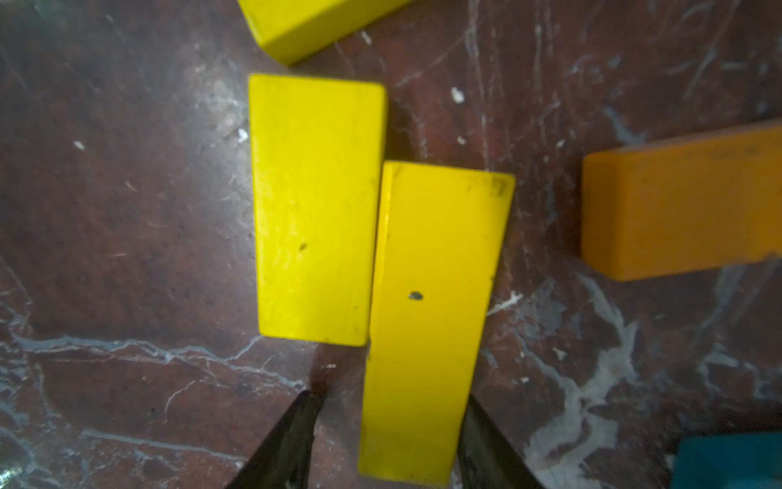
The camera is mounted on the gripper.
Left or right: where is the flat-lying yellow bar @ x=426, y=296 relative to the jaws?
right
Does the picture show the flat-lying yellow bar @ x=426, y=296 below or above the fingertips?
above
